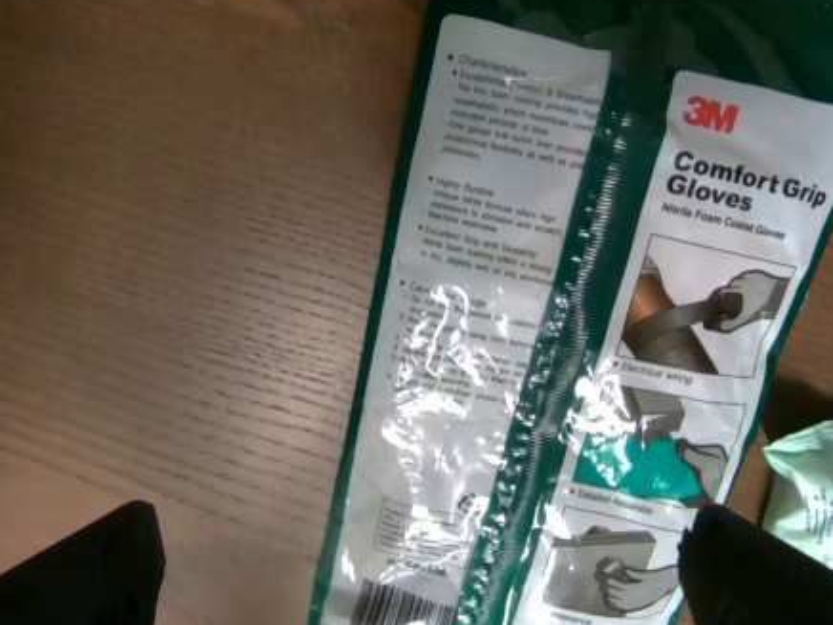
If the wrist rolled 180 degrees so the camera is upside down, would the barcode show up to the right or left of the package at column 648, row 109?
right
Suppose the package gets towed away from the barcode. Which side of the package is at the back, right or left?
left
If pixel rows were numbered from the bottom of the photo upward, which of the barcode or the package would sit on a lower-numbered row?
the barcode
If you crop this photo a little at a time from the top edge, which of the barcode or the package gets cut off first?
the package
